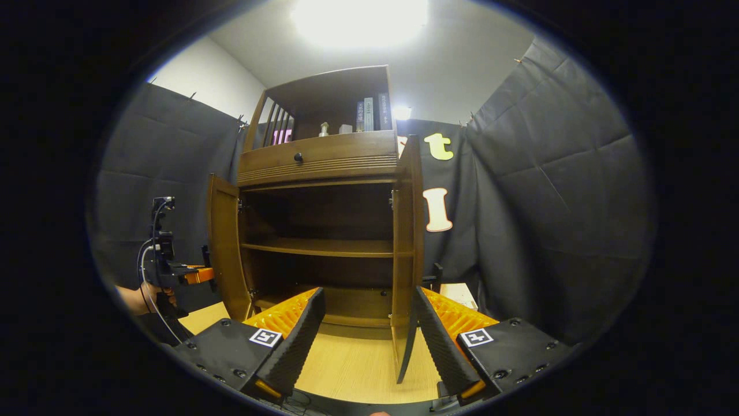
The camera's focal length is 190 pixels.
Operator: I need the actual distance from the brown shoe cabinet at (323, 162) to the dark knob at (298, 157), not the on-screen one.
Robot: Approximately 0.081 meters.
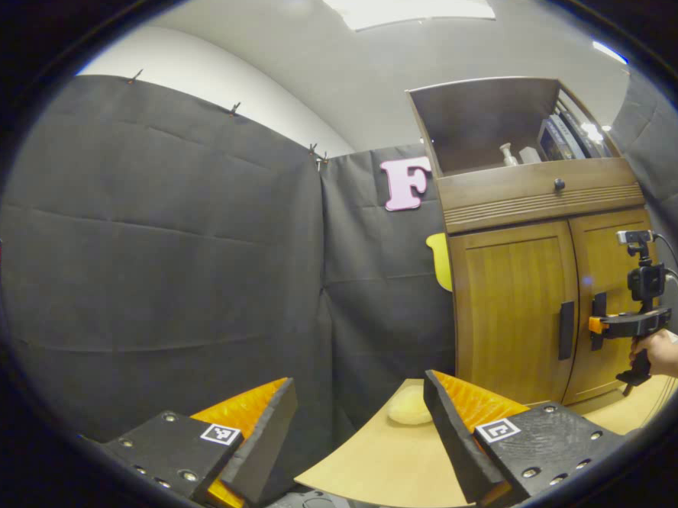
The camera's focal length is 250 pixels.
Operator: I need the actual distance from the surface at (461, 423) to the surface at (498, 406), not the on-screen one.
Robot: Approximately 0.020 meters.
